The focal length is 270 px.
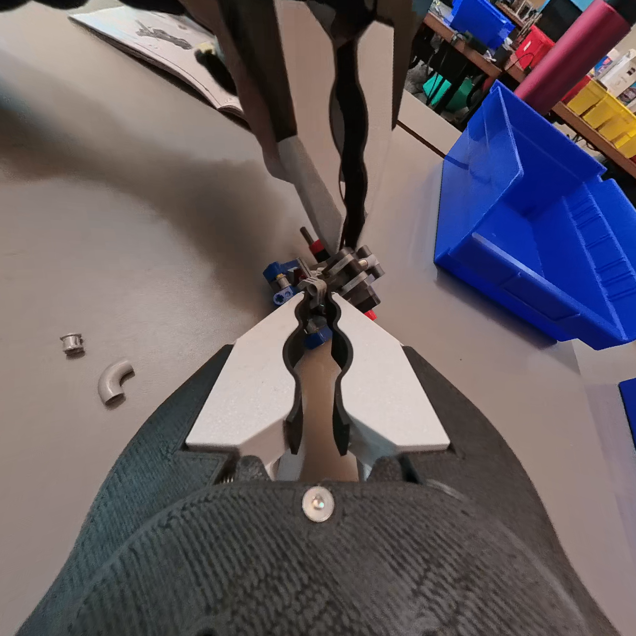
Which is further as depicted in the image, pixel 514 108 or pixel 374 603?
pixel 514 108

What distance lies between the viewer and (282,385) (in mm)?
79

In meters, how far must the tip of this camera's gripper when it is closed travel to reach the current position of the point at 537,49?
1.801

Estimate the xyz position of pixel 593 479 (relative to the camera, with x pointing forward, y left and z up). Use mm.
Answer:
(231, -238, -139)

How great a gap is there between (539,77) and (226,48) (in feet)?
1.659

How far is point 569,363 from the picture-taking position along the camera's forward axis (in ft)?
0.995

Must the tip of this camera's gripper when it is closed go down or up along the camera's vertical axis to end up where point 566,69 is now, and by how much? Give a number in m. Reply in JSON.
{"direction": "up", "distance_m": 0.324}

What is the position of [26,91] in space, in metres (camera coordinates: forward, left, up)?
(0.179, 0.196, 0.152)

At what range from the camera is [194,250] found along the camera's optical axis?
177 mm

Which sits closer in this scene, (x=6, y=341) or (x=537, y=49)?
(x=6, y=341)

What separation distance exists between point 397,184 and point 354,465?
1.043ft

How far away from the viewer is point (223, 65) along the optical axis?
6.18 inches

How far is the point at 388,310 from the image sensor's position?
22.5cm

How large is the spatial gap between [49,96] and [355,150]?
221mm

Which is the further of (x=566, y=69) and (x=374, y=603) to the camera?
(x=566, y=69)

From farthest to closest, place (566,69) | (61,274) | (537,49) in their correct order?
(537,49) > (566,69) > (61,274)

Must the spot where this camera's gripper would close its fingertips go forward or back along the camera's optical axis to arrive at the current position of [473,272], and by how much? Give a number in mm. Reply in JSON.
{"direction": "forward", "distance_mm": 117}

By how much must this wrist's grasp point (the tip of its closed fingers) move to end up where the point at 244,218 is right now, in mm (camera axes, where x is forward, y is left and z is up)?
(54, 57, 63)

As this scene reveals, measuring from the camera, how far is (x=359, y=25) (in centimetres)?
12.0

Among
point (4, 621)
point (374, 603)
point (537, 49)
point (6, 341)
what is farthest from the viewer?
point (537, 49)

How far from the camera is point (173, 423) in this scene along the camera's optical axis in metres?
0.068

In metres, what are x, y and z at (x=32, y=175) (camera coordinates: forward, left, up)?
(0.156, 0.166, 0.083)

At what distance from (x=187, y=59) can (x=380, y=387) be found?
0.349 m

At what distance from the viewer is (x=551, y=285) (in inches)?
9.94

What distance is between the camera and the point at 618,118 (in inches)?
48.24

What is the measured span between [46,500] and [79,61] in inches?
11.98

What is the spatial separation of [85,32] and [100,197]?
0.625 feet
